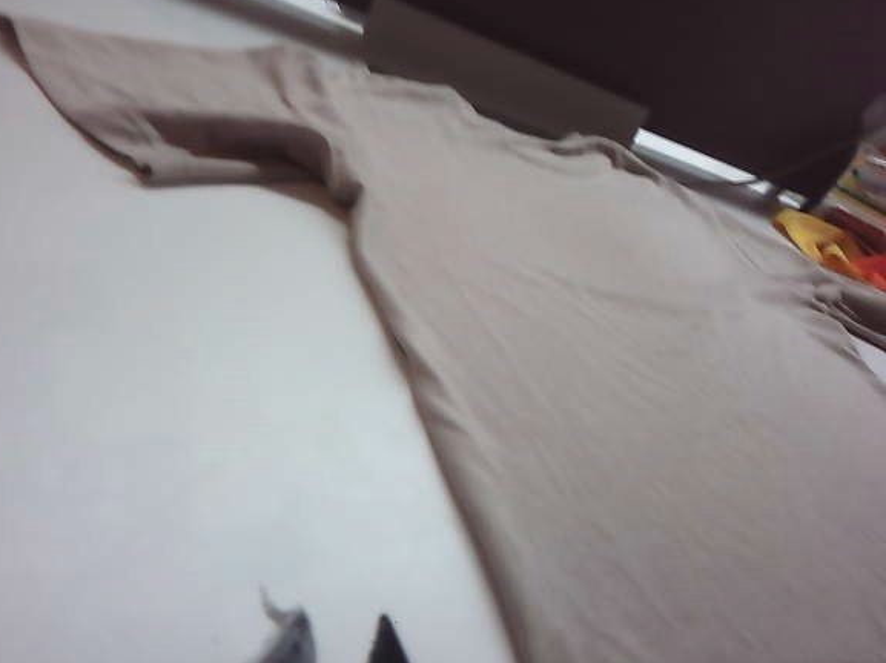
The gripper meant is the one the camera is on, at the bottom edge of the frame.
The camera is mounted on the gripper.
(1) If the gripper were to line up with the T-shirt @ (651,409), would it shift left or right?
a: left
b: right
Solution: b
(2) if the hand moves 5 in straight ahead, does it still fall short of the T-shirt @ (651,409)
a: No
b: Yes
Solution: b
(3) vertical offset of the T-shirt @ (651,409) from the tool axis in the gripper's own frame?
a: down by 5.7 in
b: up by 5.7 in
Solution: a
